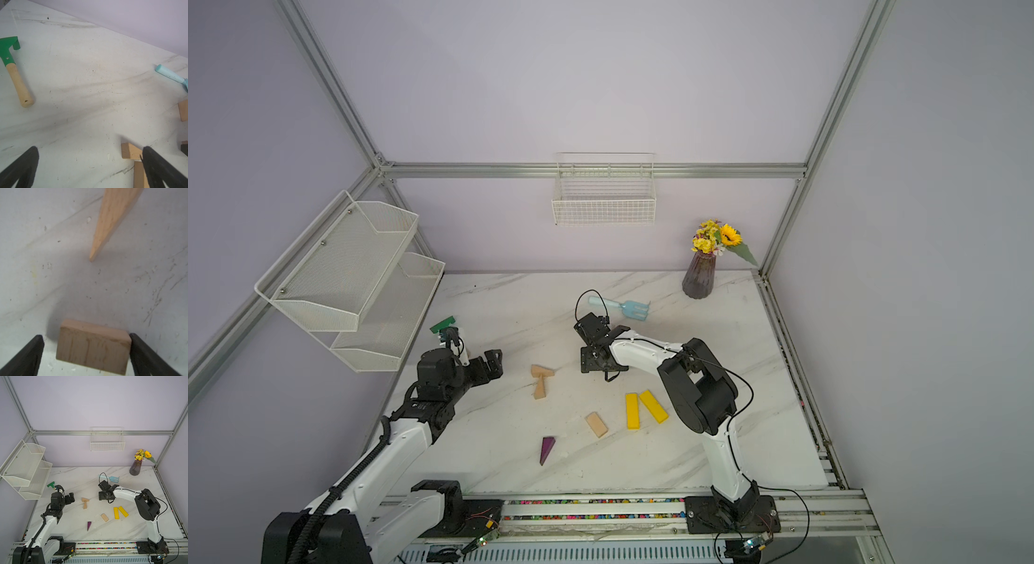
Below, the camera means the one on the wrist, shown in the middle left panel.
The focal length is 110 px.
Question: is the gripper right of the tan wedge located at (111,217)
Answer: No.

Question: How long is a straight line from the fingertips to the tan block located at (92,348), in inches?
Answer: 0.3 in.

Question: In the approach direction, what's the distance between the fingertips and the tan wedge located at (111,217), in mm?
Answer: 39 mm.

